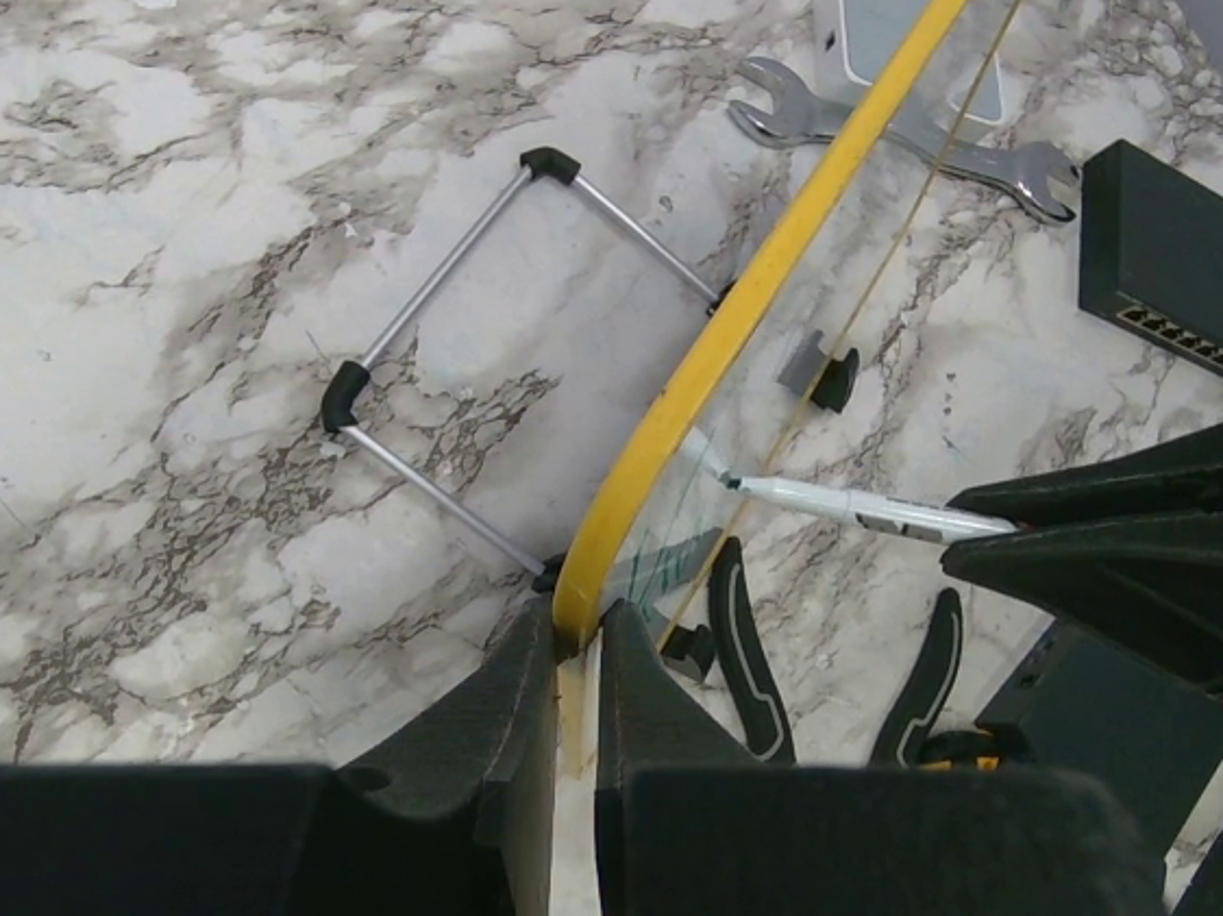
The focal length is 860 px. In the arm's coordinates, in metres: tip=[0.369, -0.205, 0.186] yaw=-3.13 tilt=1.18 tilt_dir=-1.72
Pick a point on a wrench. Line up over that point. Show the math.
Wrench: pixel (1023, 170)
Where the gripper would land: (429, 686)
Gap right in the picture ~ 0.304 m
Gap up in the picture ~ 0.287 m
Picture right, in the arm's axes = (cos(yaw), sin(yaw)) = (cos(-3.13), sin(-3.13)) = (-1.000, -0.012)
Picture up, in the arm's axes = (-sin(yaw), cos(yaw)) = (0.012, -1.000)
Move = gap right * picture right + gap up * picture up = 0.304 * (-1.000, -0.012) + 0.287 * (0.012, -1.000) = (-0.301, -0.291) m
New position = tip + move = (0.369, -0.205) + (-0.301, -0.291) = (0.068, -0.496) m
Distance to move = sqrt((-0.301)**2 + (-0.291)**2) = 0.419 m
Lined up to begin with (within 0.02 m)? 0.419 >= 0.02, so no
